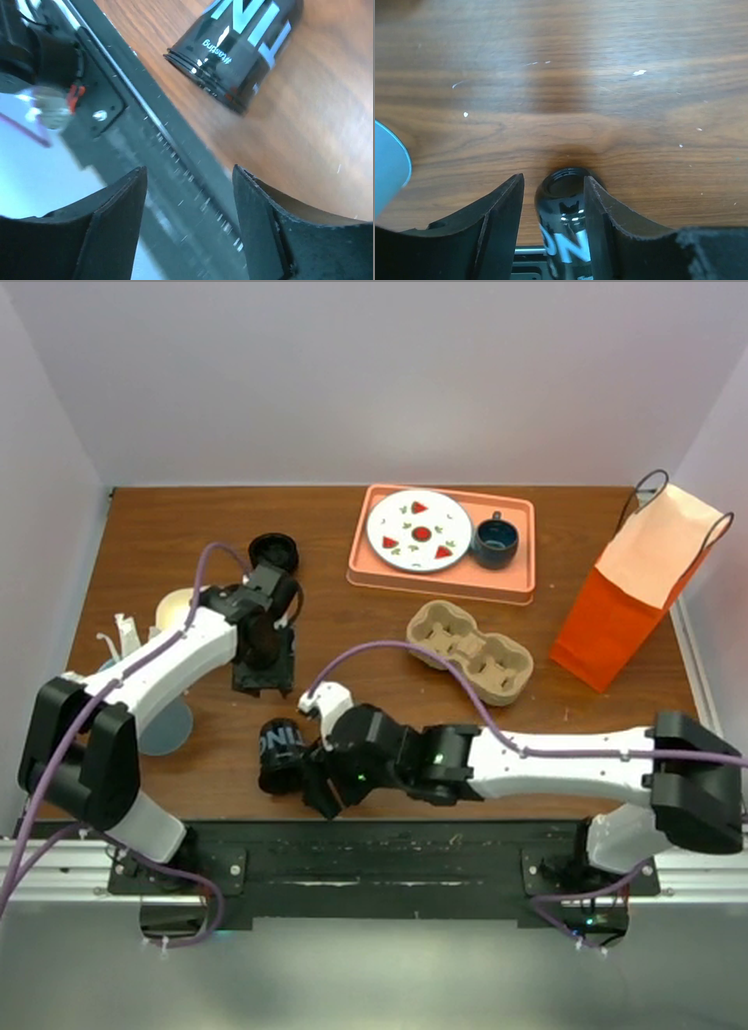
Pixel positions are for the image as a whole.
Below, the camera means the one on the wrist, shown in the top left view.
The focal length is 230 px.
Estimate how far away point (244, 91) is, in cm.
17.6
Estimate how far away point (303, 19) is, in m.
0.209
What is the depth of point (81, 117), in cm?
30.8
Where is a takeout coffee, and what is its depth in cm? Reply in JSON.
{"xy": [244, 52], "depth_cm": 16.6}
